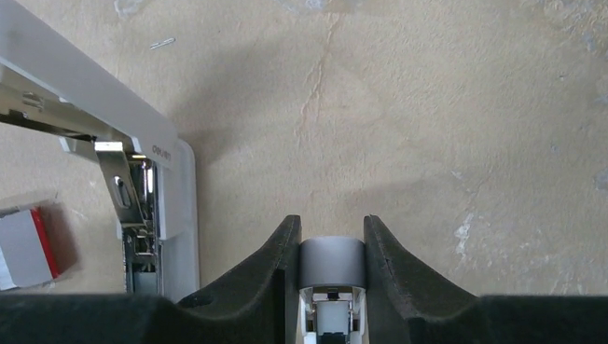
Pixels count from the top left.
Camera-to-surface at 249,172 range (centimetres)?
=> That's 19.6 centimetres.
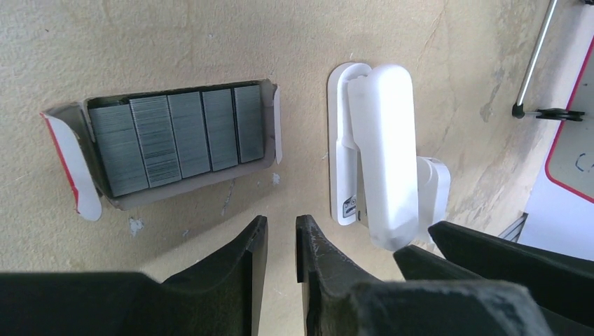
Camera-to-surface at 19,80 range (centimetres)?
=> That's 8.9 centimetres.
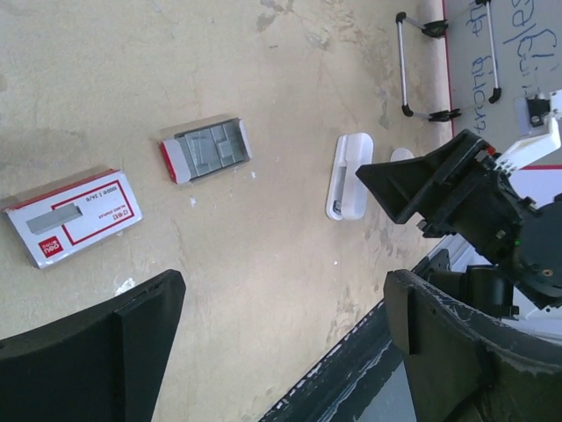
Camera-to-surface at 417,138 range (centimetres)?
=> That's 62.7 centimetres.
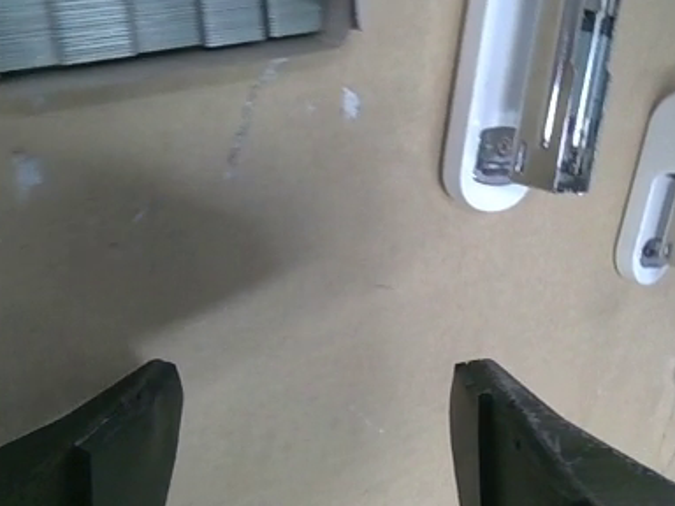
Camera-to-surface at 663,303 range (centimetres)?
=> That's 28.6 centimetres.
